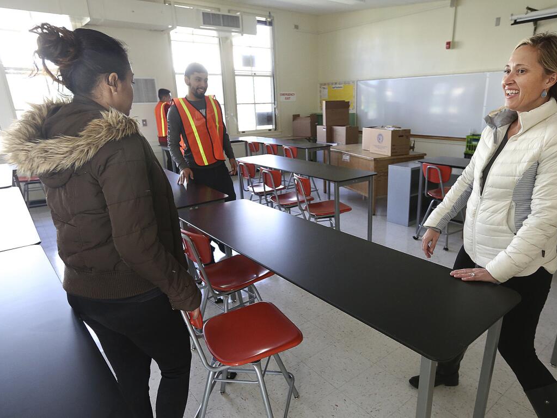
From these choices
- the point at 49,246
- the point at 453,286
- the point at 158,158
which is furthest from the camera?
the point at 158,158

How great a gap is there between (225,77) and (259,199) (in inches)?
145

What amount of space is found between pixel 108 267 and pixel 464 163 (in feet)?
12.2

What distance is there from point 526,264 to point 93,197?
130 centimetres

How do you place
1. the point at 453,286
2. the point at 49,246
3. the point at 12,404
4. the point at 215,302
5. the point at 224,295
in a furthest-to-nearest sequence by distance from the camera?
the point at 49,246 > the point at 215,302 > the point at 224,295 > the point at 453,286 > the point at 12,404

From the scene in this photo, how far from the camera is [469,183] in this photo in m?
1.41

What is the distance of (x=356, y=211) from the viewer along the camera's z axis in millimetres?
4576

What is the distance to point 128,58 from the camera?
1.05 metres

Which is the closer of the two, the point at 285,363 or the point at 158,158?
the point at 285,363

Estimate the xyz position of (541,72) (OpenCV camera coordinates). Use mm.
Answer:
(840, -435, 1053)

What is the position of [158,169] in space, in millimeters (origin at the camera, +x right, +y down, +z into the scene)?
(-356, -117, 1040)

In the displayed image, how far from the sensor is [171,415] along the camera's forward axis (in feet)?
3.94

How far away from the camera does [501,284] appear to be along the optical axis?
1200mm

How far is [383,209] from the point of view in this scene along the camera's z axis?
4.65 meters

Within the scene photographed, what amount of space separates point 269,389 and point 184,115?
2069mm

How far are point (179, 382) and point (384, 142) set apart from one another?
4004 mm

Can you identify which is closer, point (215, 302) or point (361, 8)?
point (215, 302)

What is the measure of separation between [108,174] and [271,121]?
23.3 feet

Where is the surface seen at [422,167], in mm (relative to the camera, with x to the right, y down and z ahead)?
(1490, -433, 3465)

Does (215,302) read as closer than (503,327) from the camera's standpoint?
No

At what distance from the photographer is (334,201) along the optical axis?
3126mm

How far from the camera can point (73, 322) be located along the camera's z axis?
105cm

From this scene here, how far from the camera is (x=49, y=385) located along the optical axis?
807 mm
